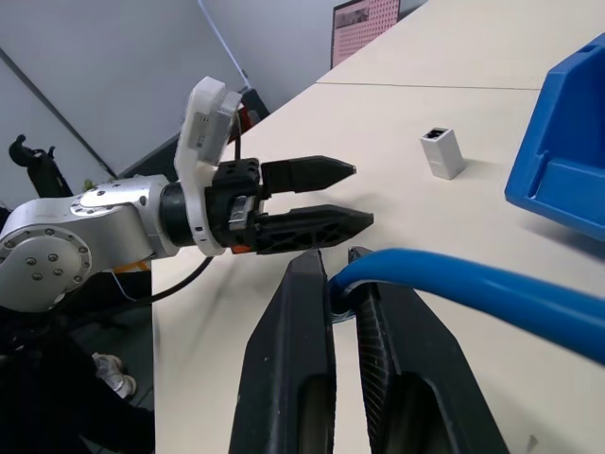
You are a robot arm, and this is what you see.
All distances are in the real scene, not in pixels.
Pixel (195,167) and pixel (553,155) are 7.5in apart.
Pixel (587,301) and pixel (254,335) are 2.0in apart.
When pixel (195,167) and pixel (587,301) are compared by distance to the camera, the closer is pixel (587,301).
Pixel (160,440) sits 8.8in from the camera.
Pixel (189,185) and pixel (553,155) differ in depth, and the closer of them is pixel (553,155).
The straight-line distance between pixel (160,440) and pixel (189,185) is 6.1in.
Of pixel (223,346) and pixel (254,335), the lower depth value goes to pixel (254,335).
